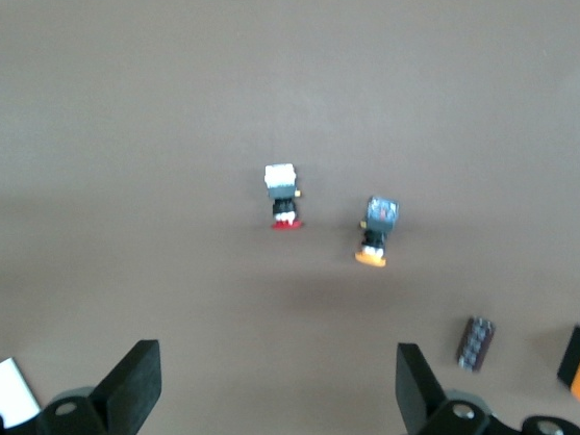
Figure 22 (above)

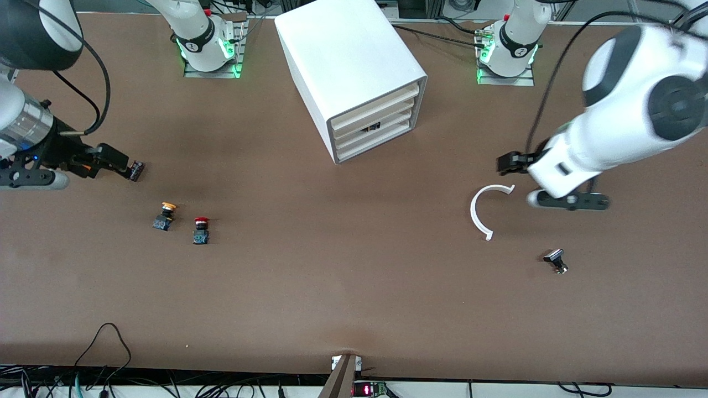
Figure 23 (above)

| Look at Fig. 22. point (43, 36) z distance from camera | 52.1 cm |
